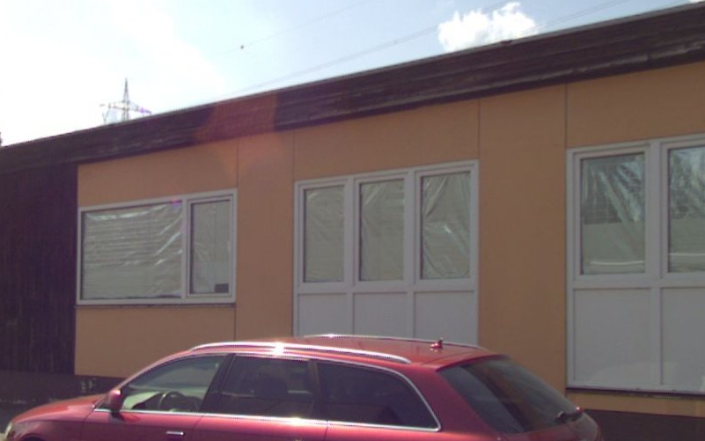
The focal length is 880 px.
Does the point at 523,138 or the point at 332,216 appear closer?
the point at 523,138

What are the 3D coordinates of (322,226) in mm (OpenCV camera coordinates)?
(-366, 73, 10062)

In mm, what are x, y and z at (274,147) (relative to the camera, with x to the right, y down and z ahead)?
(-940, -837, 10445)

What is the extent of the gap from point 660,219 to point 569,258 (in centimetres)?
82

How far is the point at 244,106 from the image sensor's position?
1056 cm

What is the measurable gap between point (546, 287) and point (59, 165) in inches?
287

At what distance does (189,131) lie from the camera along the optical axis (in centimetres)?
1124

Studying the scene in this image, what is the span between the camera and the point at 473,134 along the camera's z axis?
918 centimetres

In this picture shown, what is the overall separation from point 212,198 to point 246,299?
1.44 metres

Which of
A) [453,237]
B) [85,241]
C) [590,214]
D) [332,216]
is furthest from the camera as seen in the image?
[85,241]

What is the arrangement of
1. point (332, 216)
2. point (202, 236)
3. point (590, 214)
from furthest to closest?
point (202, 236)
point (332, 216)
point (590, 214)

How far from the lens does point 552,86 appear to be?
8.86m

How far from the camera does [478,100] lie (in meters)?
9.18

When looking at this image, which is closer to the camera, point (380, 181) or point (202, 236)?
point (380, 181)

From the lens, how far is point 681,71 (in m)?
8.28

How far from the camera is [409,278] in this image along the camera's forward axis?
940 cm

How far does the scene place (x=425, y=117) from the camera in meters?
9.48

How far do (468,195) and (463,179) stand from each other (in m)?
0.17

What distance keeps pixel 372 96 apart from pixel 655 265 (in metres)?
3.31

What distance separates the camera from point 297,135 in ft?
33.8

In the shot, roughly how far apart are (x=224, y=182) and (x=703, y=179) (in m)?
5.23

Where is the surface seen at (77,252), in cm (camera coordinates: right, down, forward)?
(-391, 42, 1208)
